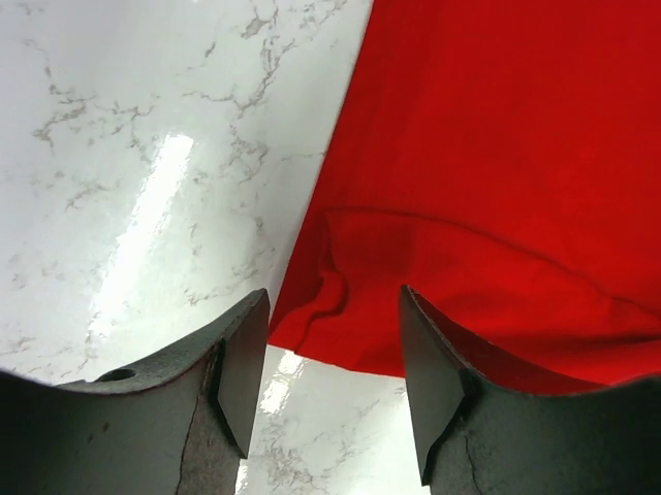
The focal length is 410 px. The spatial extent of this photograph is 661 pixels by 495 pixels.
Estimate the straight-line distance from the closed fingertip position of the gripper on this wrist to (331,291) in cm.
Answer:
5.6

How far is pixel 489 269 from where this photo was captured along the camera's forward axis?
0.226 meters

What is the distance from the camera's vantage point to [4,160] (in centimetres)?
16.5

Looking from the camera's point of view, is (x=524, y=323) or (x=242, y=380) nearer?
(x=242, y=380)

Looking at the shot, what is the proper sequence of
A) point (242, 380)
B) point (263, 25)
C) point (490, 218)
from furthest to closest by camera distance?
1. point (490, 218)
2. point (263, 25)
3. point (242, 380)

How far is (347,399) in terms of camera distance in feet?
0.750

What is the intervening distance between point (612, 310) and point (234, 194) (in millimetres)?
242

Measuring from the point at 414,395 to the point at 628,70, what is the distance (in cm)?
22.3

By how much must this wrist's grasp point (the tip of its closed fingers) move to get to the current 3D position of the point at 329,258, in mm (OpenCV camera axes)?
(-1, -14, 53)

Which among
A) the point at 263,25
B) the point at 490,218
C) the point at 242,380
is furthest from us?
the point at 490,218

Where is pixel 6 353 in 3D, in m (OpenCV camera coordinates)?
(-0.149, 0.047, 0.181)

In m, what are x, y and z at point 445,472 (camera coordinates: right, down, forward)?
(0.023, 0.048, 0.085)

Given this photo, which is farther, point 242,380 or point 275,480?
point 275,480

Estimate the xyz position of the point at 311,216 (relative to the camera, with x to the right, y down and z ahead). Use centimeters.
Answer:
(-1.2, -1.6, 19.8)

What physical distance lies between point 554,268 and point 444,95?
122 mm

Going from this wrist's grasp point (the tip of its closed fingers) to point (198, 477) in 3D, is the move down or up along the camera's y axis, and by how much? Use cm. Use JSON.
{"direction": "down", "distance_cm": 2.5}

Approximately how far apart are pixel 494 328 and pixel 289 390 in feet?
0.401

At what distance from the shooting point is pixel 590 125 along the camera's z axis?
223 millimetres

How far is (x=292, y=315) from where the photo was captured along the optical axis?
20.4 cm

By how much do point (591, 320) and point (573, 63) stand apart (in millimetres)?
153

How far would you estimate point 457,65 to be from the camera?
19.9cm

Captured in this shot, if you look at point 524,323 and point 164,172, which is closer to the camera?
point 164,172

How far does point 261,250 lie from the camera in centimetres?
19.8

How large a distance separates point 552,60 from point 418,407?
0.195 m

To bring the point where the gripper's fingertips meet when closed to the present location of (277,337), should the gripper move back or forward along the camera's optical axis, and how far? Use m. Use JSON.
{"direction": "forward", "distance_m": 0.056}

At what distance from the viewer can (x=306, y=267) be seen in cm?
20.2

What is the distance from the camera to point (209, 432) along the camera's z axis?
0.080 m
